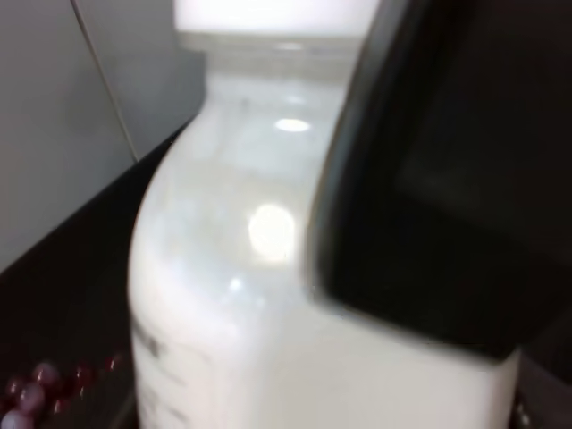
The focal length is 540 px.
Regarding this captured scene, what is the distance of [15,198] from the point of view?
494mm

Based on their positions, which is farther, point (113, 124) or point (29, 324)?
point (113, 124)

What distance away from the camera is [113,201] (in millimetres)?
554

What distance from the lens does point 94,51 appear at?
52.1 cm

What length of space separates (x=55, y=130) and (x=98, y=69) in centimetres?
7.4

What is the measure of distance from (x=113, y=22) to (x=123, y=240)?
0.21m

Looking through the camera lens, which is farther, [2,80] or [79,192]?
[79,192]

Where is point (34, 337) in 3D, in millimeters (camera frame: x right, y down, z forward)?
(-212, 99, 452)

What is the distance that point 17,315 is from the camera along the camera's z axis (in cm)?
46.8

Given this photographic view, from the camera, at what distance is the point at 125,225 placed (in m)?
0.53

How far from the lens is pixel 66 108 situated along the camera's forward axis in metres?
0.51

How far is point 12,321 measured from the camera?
46.3cm

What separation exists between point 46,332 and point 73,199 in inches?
5.85

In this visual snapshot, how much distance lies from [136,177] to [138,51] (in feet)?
0.42

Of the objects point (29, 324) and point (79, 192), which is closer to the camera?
point (29, 324)

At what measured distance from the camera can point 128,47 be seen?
0.55m

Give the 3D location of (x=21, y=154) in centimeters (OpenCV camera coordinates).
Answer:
(-23.9, -5.7, 48.7)

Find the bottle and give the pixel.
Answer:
(233,269)
